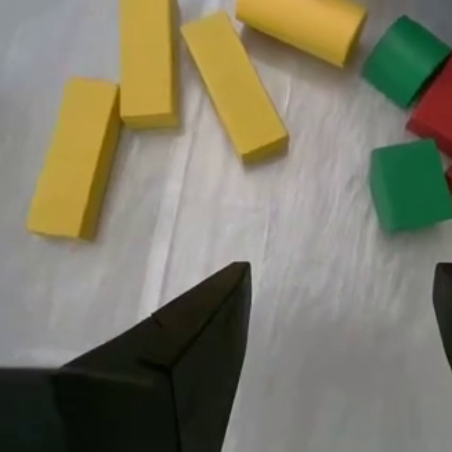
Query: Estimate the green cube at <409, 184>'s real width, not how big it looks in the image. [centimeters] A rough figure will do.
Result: 3 centimeters
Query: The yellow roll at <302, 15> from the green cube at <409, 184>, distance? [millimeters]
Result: 94 millimeters
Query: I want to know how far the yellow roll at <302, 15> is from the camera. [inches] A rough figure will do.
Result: 8 inches
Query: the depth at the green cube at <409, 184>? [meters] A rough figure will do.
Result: 0.20 meters
